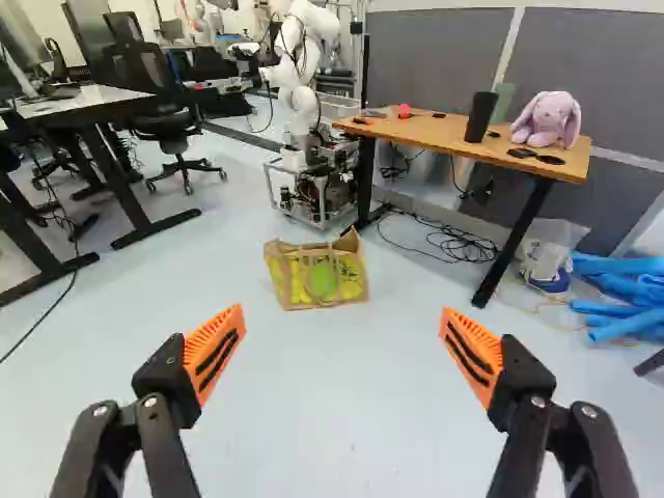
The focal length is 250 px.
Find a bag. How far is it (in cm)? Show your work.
Location: (314, 275)
Edges: (270, 277), (363, 265)
Apparent span = √((363 - 270)² + (277 - 265)²) = 94 px
True span ≈ 46.7 cm
Distance = focal length × true span / apparent span = 250 × 46.7 / 94 = 124.2 cm
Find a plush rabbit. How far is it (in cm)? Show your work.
Location: (550, 118)
Edges: (544, 146), (547, 91)
Apparent span = √((547 - 544)² + (146 - 91)²) = 55 px
True span ≈ 20.6 cm
Distance = focal length × true span / apparent span = 250 × 20.6 / 55 = 93.6 cm
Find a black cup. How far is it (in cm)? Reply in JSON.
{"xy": [485, 101], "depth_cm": 96.4}
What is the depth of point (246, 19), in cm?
595.2
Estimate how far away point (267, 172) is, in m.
1.687
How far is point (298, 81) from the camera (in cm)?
128.9
